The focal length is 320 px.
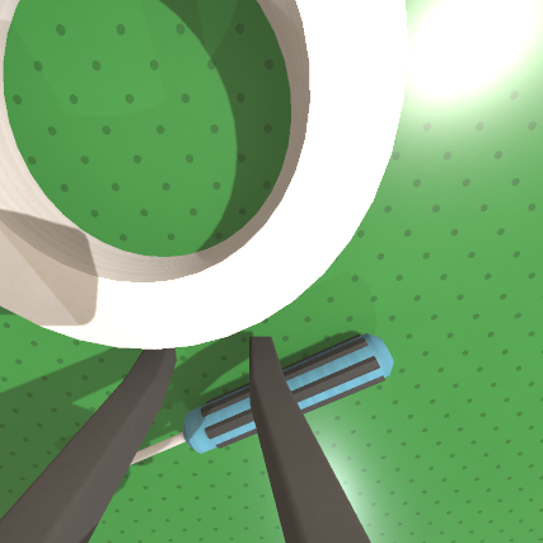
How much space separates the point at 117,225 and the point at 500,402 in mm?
156

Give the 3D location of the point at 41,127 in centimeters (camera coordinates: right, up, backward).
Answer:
(-6.3, 3.9, -8.4)

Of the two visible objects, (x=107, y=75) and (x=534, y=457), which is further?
(x=534, y=457)

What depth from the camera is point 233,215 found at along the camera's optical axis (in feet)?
0.317

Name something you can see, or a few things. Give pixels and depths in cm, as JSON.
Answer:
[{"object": "screwdriver", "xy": [305, 383], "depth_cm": 10.2}]

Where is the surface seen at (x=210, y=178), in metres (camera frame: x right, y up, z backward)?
(-0.018, 0.026, -0.093)

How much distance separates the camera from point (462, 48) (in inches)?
3.57

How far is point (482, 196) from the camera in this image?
10.3 cm

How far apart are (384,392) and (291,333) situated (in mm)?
45

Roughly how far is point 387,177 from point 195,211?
5.7 centimetres

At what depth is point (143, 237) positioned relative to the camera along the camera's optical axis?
96 millimetres

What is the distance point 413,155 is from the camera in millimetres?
97

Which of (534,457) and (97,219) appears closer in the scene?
(97,219)

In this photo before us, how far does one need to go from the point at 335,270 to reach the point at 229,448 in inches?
3.33

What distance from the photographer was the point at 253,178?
0.309 ft

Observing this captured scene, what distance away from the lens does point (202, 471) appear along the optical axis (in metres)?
0.127

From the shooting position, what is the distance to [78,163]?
0.088m
